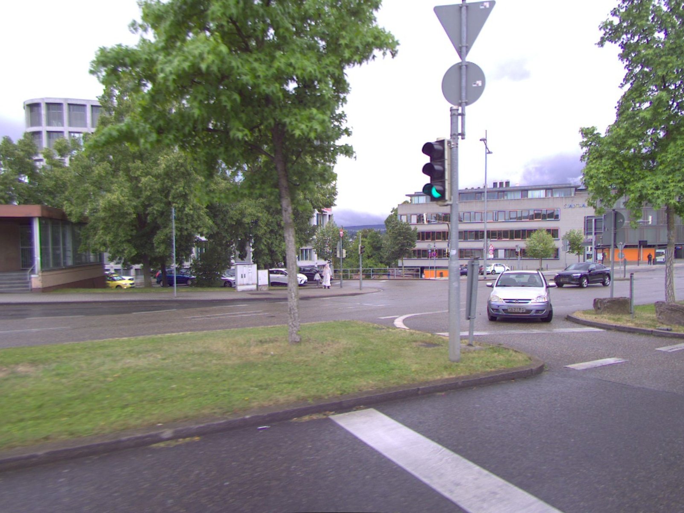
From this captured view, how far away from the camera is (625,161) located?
38.0 ft

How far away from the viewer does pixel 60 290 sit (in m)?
18.8

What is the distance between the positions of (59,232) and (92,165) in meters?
4.19

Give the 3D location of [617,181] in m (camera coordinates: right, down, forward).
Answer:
(7.41, -1.95, 11.44)

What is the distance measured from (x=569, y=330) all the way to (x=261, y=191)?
750 cm

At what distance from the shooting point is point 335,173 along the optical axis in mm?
7606

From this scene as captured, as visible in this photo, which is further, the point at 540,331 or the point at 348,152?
the point at 540,331

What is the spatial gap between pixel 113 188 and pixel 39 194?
59.1 feet

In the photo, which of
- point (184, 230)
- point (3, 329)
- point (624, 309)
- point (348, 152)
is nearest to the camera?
point (348, 152)

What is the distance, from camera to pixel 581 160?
487 inches

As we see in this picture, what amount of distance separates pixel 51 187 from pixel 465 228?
6387cm

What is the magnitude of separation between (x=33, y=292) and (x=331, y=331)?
16.0m

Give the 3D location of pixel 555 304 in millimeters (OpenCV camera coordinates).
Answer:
(8306, 1786, 16440)

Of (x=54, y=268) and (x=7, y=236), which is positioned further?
(x=7, y=236)

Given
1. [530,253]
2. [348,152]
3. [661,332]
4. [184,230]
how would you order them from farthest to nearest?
[530,253] > [184,230] > [661,332] > [348,152]

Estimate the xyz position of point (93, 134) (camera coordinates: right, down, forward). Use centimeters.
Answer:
(-359, -170, 606)

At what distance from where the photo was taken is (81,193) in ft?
63.4

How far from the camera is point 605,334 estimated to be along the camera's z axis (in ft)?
29.7

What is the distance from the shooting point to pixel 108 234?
19316 millimetres

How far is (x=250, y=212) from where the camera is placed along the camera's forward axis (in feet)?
77.9

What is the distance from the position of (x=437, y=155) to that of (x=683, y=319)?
8.06 meters

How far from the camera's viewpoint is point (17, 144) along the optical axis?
30.9 m

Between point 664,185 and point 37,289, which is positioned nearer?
point 664,185
